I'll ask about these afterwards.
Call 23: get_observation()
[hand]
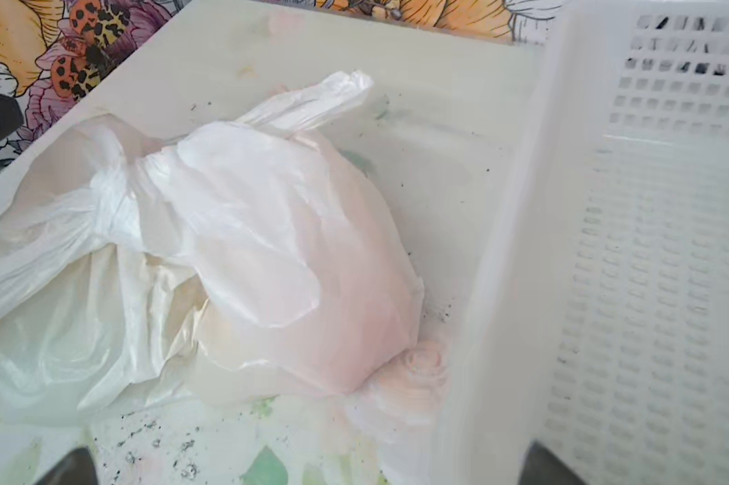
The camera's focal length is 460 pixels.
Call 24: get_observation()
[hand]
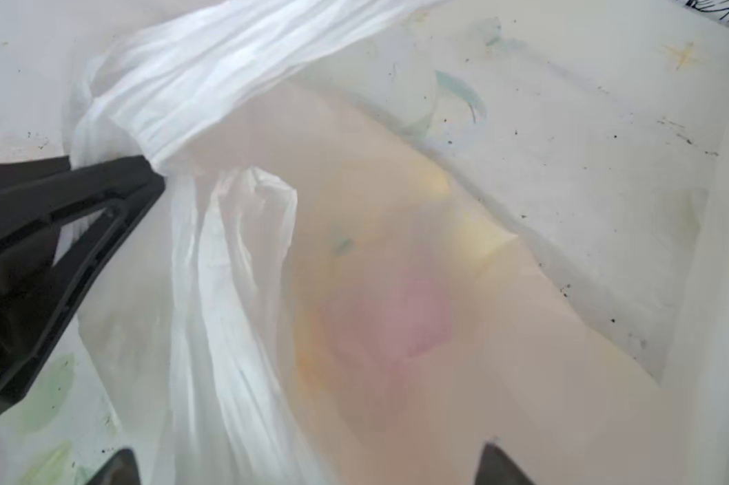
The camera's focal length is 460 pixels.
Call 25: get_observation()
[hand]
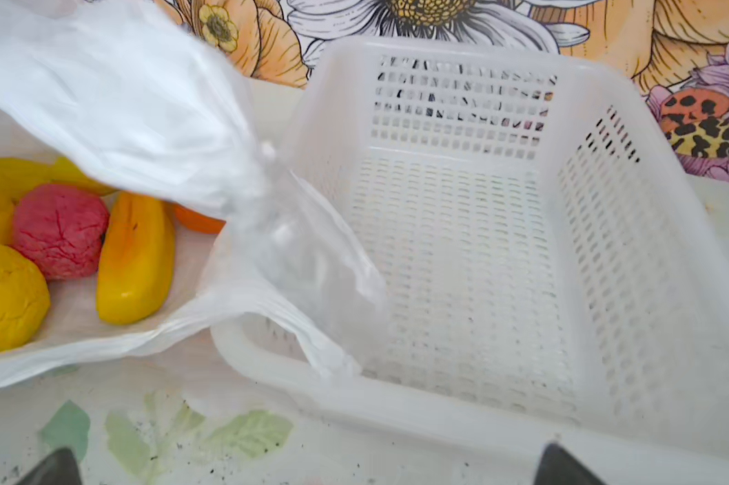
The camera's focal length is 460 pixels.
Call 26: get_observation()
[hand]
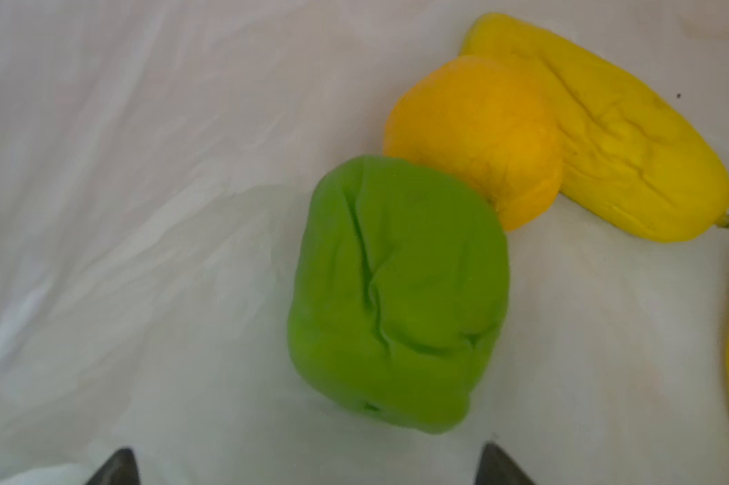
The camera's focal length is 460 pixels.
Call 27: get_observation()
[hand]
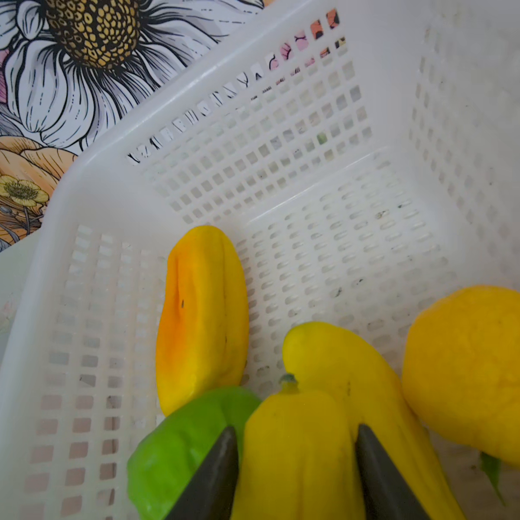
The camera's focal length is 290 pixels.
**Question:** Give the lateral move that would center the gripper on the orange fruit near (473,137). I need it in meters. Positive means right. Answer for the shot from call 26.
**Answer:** +0.060

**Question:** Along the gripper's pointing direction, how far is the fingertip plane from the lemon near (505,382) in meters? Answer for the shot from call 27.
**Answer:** 0.009

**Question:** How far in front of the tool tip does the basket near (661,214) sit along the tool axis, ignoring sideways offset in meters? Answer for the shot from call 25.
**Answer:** 0.195

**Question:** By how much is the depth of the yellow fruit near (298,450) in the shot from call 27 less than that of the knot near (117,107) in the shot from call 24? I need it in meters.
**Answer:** 0.048

